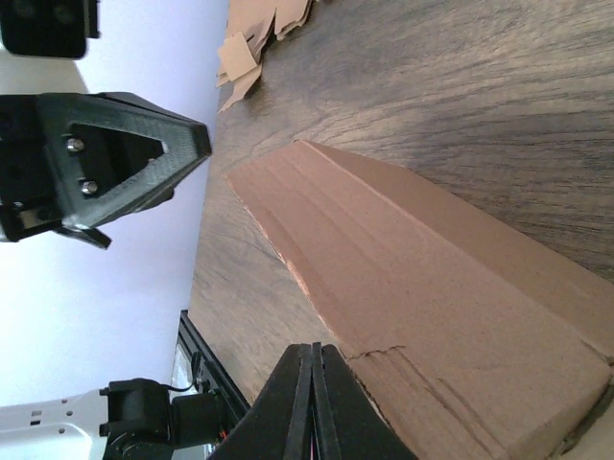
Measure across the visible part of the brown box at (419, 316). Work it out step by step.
True span ≈ 11.8 cm
Edges: (260, 227), (589, 412)
Span in pixels = √((589 − 260)² + (412 − 227)²) = 377 px
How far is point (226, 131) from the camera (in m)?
0.629
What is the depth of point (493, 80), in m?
0.216
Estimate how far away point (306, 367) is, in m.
0.079
